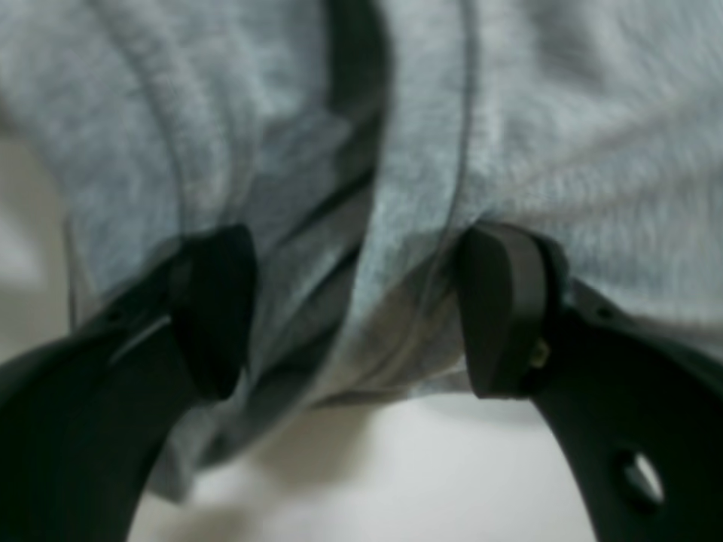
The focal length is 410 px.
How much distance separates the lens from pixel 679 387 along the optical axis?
56 millimetres

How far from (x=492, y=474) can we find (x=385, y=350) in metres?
0.07

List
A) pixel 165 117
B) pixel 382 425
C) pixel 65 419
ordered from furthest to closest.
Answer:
pixel 382 425 → pixel 165 117 → pixel 65 419

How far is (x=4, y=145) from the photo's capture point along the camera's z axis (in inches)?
4.88

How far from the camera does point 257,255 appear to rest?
105mm

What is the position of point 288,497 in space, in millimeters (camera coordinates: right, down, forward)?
(-24, 74, 132)

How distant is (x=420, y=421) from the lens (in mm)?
135

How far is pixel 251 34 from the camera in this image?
0.10 m

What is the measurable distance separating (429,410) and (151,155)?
0.362ft

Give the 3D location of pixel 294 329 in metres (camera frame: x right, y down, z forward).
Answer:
(-0.017, 0.015, 0.104)

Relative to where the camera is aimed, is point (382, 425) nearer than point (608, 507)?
No

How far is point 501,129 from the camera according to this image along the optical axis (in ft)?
0.33

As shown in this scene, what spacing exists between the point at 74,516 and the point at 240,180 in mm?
73

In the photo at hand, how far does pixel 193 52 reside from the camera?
0.10 meters

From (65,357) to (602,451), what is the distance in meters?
0.09

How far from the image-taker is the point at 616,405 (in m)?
0.07

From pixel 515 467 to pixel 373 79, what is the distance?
0.428 feet

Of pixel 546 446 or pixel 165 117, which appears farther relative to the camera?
pixel 546 446

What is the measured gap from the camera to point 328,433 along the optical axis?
0.13 meters

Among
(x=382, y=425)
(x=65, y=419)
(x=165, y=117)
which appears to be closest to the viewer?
(x=65, y=419)

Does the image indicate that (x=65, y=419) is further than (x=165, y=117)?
No

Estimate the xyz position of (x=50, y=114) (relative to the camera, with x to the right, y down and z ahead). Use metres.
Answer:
(-0.075, -0.038, 0.099)

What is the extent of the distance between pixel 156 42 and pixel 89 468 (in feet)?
0.30
